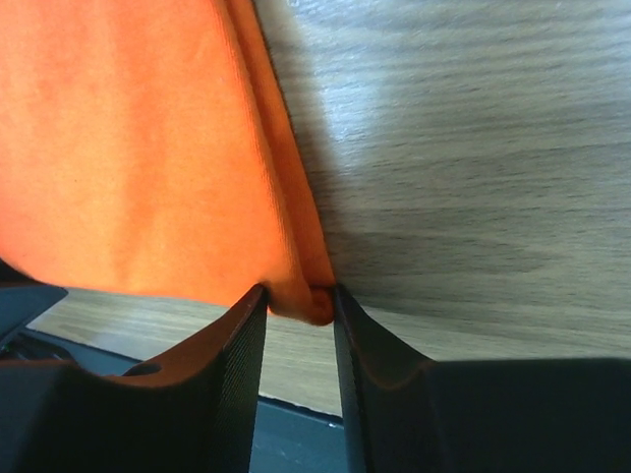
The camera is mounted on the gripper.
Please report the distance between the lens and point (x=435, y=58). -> about 8.8 centimeters
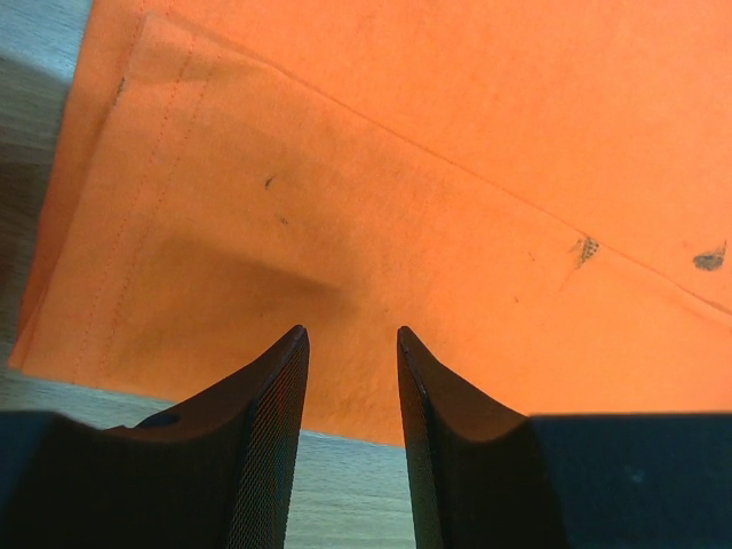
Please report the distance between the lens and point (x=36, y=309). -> about 14.4 centimeters
